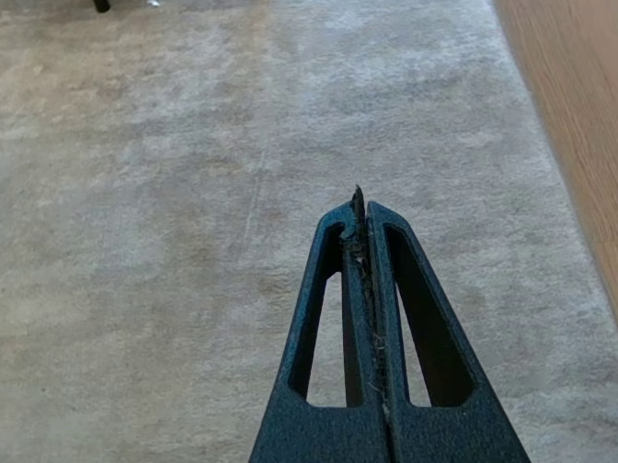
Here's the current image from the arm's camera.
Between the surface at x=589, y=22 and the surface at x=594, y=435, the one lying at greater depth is the surface at x=589, y=22.
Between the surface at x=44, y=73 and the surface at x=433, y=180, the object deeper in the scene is the surface at x=44, y=73.
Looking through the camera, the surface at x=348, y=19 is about 110.6 centimetres away.
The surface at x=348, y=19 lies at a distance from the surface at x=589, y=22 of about 42.5 centimetres.
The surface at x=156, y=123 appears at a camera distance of 100.2 centimetres.
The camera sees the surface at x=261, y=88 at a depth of 102.5 centimetres.
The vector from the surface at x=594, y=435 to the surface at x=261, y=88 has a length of 72.1 centimetres.
